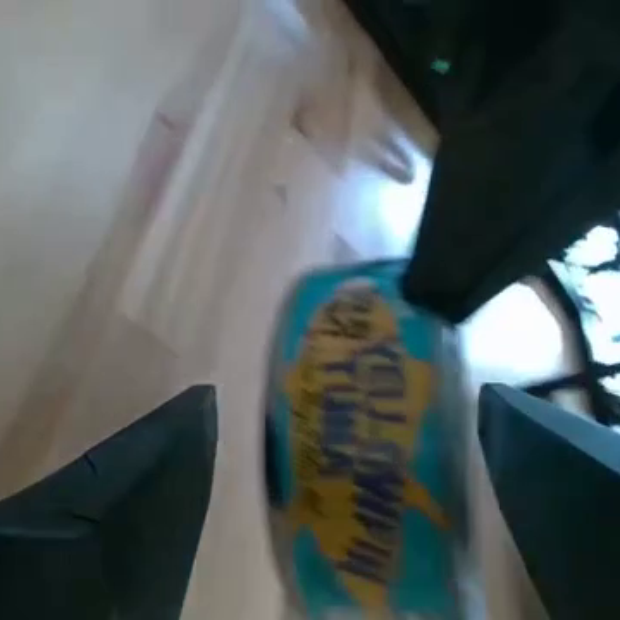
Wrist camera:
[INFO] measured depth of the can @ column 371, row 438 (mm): 93
